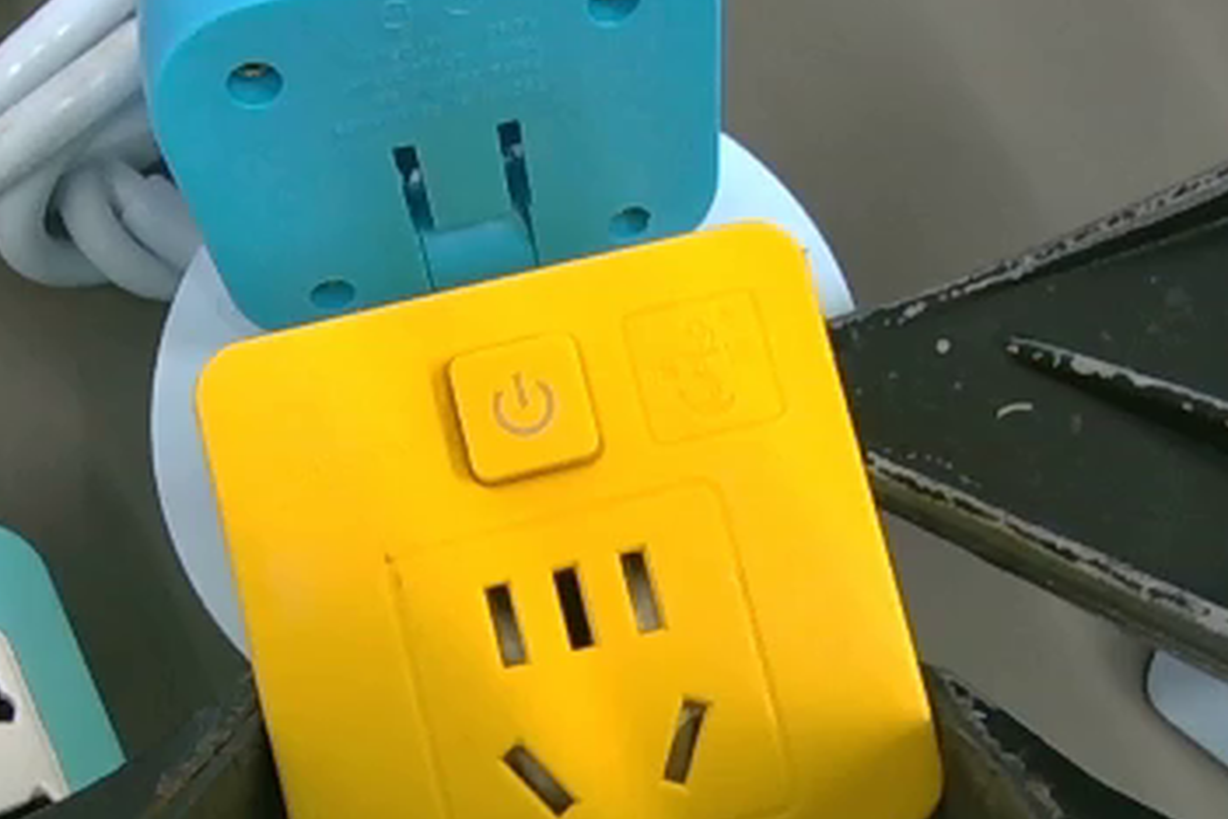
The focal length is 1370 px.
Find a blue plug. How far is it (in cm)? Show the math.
Pixel: (435, 71)
Edge pixels: (160, 141), (718, 7)
Size in pixels = sqrt((718 - 160)^2 + (141 - 7)^2) = 574 px
Physical size: about 6.0 cm
Depth = focal length * physical size / size in pixels = 1370 * 6.0 / 574 = 14.3 cm
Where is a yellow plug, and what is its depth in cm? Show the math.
Pixel: (586, 656)
Edge pixels: (256, 670), (872, 510)
Size in pixels = sqrt((872 - 256)^2 + (670 - 510)^2) = 636 px
Physical size: about 5.8 cm
Depth = focal length * physical size / size in pixels = 1370 * 5.8 / 636 = 12.5 cm
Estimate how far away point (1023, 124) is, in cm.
31.0
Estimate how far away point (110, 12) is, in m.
0.188
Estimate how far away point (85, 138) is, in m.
0.189
